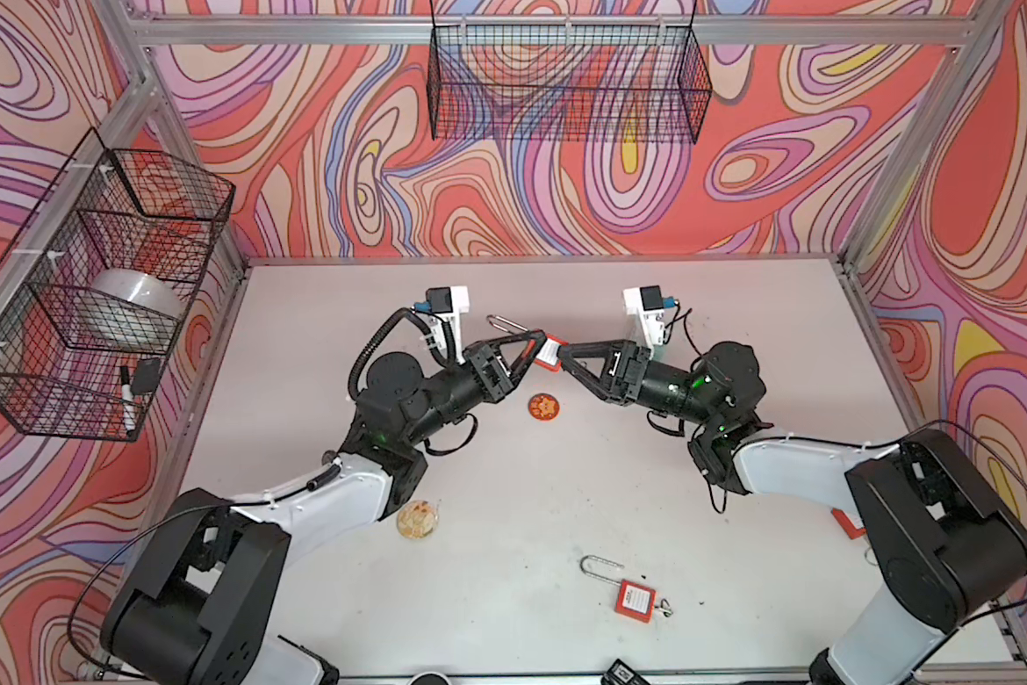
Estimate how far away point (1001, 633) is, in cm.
82.3
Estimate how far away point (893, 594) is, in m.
0.52
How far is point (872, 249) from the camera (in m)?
1.24
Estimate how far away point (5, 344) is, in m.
0.66
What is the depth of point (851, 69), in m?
1.01
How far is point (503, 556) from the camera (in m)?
0.88
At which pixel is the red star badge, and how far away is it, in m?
(544, 407), 1.023 m
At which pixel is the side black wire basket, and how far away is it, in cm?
(66, 337), 75.0 cm
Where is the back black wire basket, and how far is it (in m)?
(606, 67), 1.004 m
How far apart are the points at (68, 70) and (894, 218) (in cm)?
130.4
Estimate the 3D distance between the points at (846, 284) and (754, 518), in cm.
56.8
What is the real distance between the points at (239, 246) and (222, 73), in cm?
35.1
